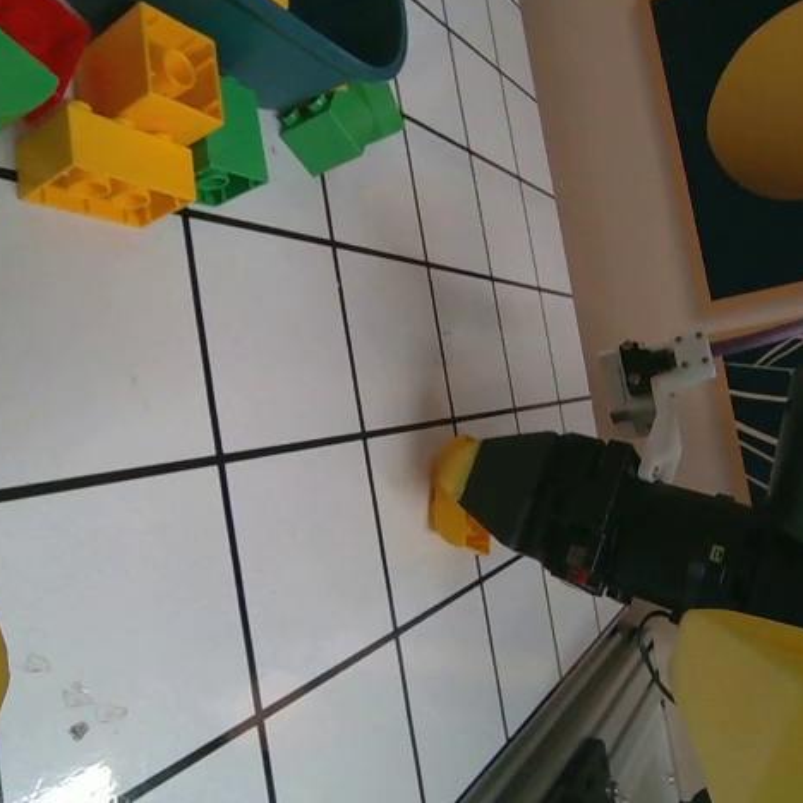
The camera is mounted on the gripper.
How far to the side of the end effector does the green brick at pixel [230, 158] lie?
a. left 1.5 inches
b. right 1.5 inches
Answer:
a
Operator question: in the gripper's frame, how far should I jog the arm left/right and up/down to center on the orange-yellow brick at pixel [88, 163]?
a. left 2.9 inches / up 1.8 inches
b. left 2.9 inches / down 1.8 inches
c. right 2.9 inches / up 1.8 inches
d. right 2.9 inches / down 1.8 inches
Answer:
a
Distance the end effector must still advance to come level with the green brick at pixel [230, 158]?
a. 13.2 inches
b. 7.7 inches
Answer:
b
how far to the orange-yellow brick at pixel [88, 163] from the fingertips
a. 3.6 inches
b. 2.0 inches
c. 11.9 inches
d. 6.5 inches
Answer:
d
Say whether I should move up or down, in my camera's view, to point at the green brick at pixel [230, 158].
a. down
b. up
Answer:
b
